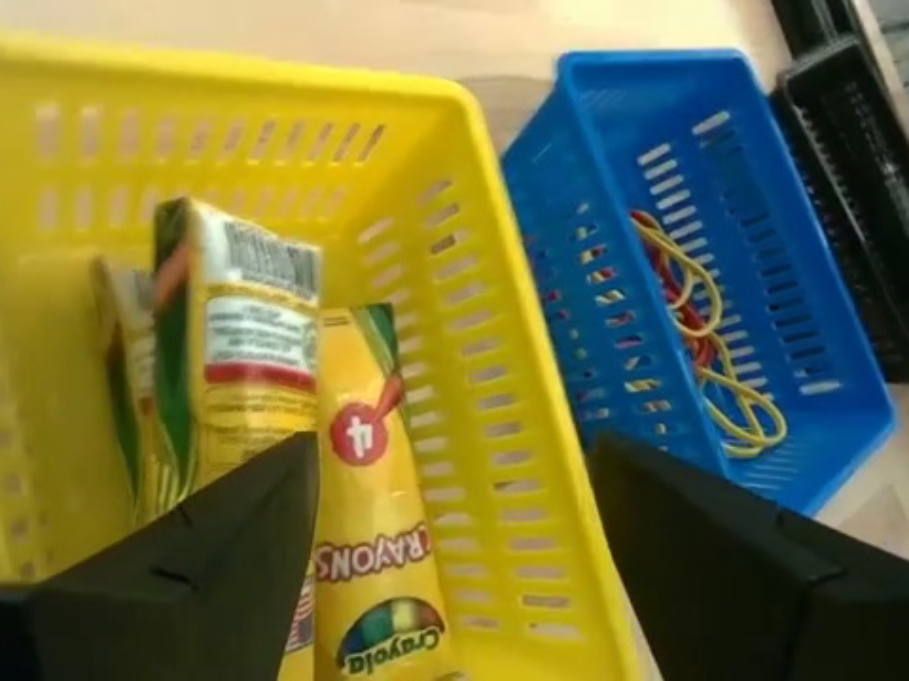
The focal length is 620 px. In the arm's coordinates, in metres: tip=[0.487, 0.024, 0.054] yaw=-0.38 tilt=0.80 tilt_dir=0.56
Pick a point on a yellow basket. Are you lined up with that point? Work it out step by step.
Yellow basket: pixel (499, 379)
Spot straight below the gripper: (353, 469)
Offset right in the picture: about 0.029 m
Offset up in the picture: about 0.021 m
Picture right, in the arm's axes = (cos(yaw), sin(yaw)) = (cos(-0.38), sin(-0.38)) = (0.929, -0.371)
Picture up, in the arm's axes = (-sin(yaw), cos(yaw)) = (0.371, 0.929)
Move = offset right * picture right + offset up * picture up = 0.029 * (0.929, -0.371) + 0.021 * (0.371, 0.929) = (0.035, 0.009) m
Goal = tip + move = (0.487, 0.024) + (0.035, 0.009) = (0.522, 0.033) m
Length of the move = sqrt(0.035^2 + 0.009^2) = 0.036 m
Lined up (within 0.02 m)? 0.036 >= 0.02, so no
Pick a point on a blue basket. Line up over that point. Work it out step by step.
Blue basket: pixel (684, 171)
Spot straight below the gripper: (353, 469)
Offset right in the picture: about 0.148 m
Offset up in the picture: about 0.126 m
Picture right, in the arm's axes = (cos(yaw), sin(yaw)) = (cos(-0.38), sin(-0.38)) = (0.929, -0.371)
Picture up, in the arm's axes = (-sin(yaw), cos(yaw)) = (0.371, 0.929)
Move = offset right * picture right + offset up * picture up = 0.148 * (0.929, -0.371) + 0.126 * (0.371, 0.929) = (0.184, 0.062) m
Goal = tip + move = (0.487, 0.024) + (0.184, 0.062) = (0.671, 0.086) m
Length of the move = sqrt(0.184^2 + 0.062^2) = 0.194 m
Lined up before moving (within 0.02 m)? 0.194 >= 0.02, so no
